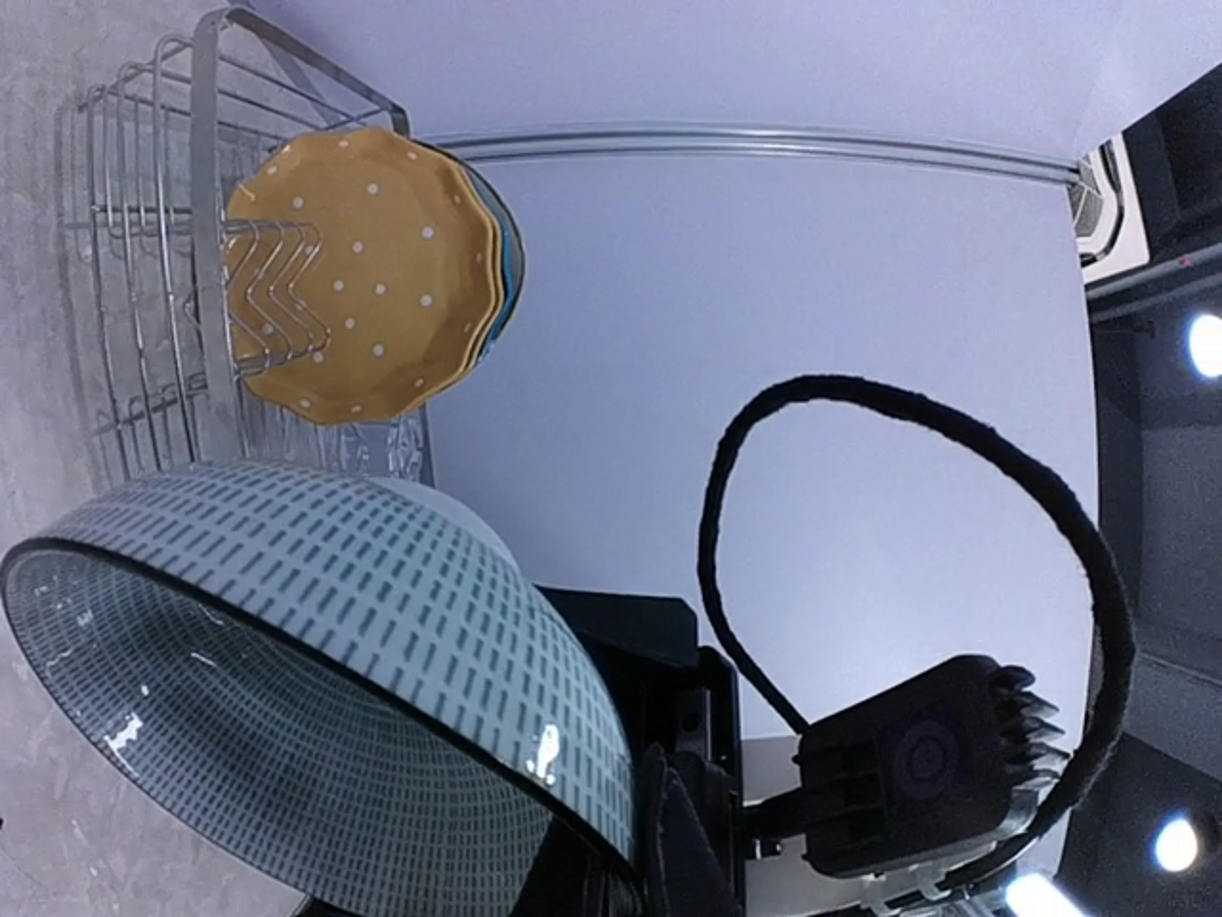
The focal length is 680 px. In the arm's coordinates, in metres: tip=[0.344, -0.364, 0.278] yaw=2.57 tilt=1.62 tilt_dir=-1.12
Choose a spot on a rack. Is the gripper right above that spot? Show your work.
Rack: pixel (144, 230)
Going straight down, the gripper lands at: (621, 793)
Error right in the image ≈ -0.294 m
Error up in the image ≈ 0.080 m
Image right, in the arm's axes = (cos(yaw), sin(yaw)) = (cos(2.57), sin(2.57)) = (-0.841, 0.541)
Image up, in the arm's axes = (-sin(yaw), cos(yaw)) = (-0.541, -0.841)
Move = error right × image right + error up × image up = -0.294 × (-0.841, 0.541) + 0.080 × (-0.541, -0.841) = (0.204, -0.226) m
Target = tip + move = (0.344, -0.364) + (0.204, -0.226) = (0.548, -0.590) m
Distance to move = √(0.204² + (-0.226)²) = 0.304 m
Lined up (within 0.02 m)? 0.304 ≥ 0.02, so no
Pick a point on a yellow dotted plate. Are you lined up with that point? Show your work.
Yellow dotted plate: pixel (363, 287)
Going straight down, the gripper lands at: (621, 793)
Error right in the image ≈ -0.317 m
Error up in the image ≈ 0.173 m
Image right, in the arm's axes = (cos(yaw), sin(yaw)) = (cos(2.57), sin(2.57)) = (-0.841, 0.541)
Image up, in the arm's axes = (-sin(yaw), cos(yaw)) = (-0.541, -0.841)
Move = error right × image right + error up × image up = -0.317 × (-0.841, 0.541) + 0.173 × (-0.541, -0.841) = (0.173, -0.317) m
Target = tip + move = (0.344, -0.364) + (0.173, -0.317) = (0.517, -0.681) m
Distance to move = √(0.173² + (-0.317)²) = 0.361 m
Lined up (within 0.02 m)? 0.361 ≥ 0.02, so no
